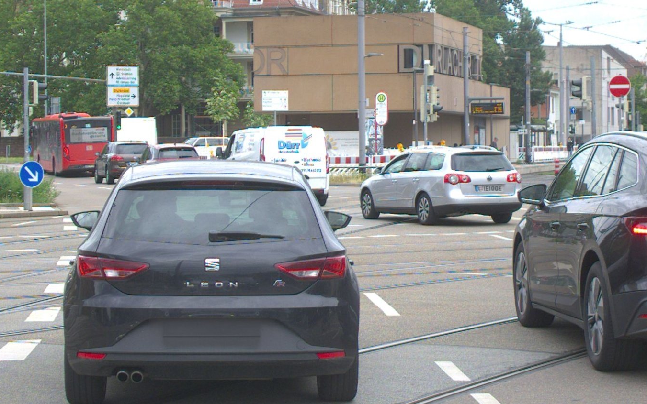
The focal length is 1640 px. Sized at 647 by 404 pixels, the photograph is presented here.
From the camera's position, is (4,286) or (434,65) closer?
(4,286)

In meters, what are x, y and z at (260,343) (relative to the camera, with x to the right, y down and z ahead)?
(-0.33, 0.74, 8.72)

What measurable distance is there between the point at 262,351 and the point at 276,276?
0.41 meters

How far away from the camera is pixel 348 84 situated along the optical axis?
262 ft

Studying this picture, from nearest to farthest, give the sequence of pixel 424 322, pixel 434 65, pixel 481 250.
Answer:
pixel 424 322 → pixel 481 250 → pixel 434 65

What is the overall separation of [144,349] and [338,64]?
7158 centimetres

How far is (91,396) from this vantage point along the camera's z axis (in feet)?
29.9

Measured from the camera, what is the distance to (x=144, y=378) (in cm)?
890

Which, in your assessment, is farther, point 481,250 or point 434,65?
point 434,65

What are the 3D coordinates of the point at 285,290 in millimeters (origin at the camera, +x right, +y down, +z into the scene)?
(-203, 472, 8749)

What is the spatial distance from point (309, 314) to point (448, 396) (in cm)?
173

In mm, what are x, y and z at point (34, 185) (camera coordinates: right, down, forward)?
(-7837, -434, 44426)

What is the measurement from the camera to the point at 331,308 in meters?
8.83

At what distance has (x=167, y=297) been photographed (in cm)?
870

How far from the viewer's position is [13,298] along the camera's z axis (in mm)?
16405

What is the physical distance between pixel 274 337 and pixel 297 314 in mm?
183

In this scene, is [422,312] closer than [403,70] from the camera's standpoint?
Yes

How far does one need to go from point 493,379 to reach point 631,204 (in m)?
1.46

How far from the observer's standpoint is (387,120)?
69694mm

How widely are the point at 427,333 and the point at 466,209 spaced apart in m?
17.1

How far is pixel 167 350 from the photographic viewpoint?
869 cm

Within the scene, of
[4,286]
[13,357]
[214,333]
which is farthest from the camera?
[4,286]

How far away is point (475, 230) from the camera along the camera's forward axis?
28.5 metres
